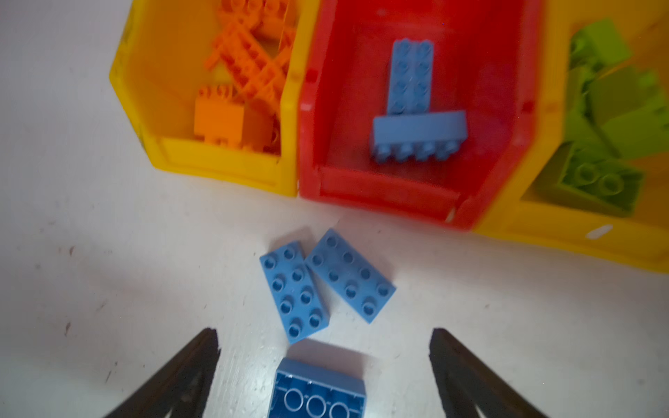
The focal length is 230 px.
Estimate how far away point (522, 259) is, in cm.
18.5
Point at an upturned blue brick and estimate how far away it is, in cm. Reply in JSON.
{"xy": [318, 391], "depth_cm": 17.1}
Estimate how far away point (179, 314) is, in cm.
19.9
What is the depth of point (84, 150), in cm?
23.1
